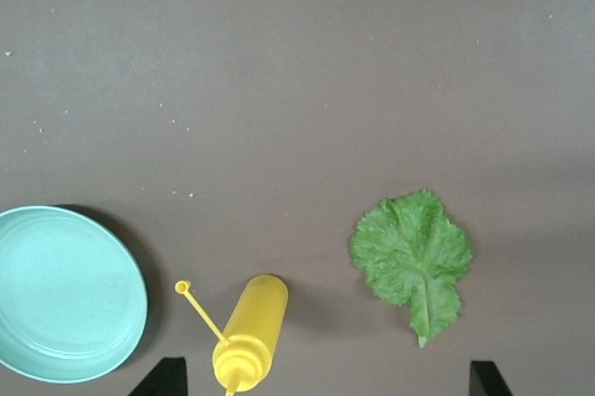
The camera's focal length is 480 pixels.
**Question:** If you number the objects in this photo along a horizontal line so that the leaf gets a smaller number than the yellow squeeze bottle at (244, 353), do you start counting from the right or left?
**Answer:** Right.

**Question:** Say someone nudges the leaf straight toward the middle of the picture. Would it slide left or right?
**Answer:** Left.

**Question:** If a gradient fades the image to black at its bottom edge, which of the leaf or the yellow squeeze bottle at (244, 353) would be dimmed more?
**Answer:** The yellow squeeze bottle.

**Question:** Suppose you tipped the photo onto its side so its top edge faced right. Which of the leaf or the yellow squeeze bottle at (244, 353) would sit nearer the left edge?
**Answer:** The yellow squeeze bottle.

